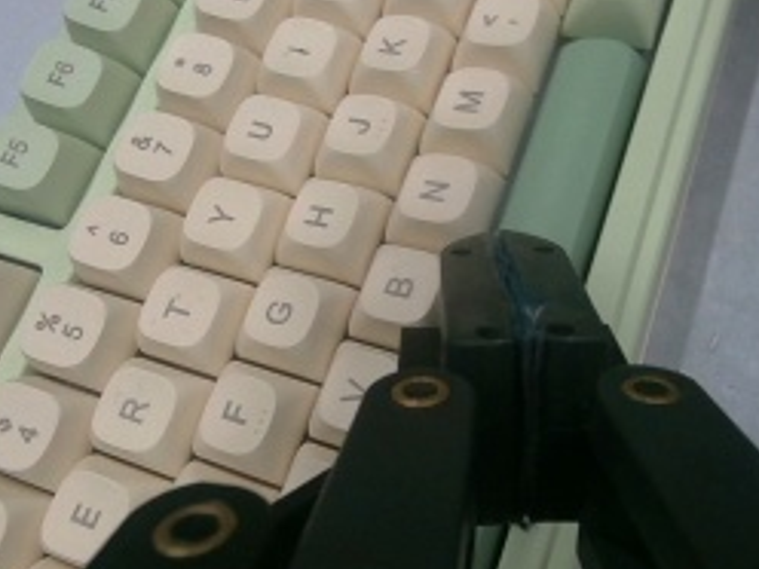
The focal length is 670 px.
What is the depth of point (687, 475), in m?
0.064
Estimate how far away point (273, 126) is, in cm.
12.7
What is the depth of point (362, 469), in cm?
6.5
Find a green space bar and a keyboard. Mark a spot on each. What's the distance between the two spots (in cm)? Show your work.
Green space bar: pixel (564, 182), depth: about 11.5 cm
Keyboard: pixel (280, 123), depth: about 12.7 cm
Difference across the image: about 5.4 cm
Depth difference = 12.7 - 11.5 = 1.2 cm
Distance = sqrt(difference across the image^2 + depth difference^2) = sqrt(5.4^2 + 1.2^2) = 5.5 cm
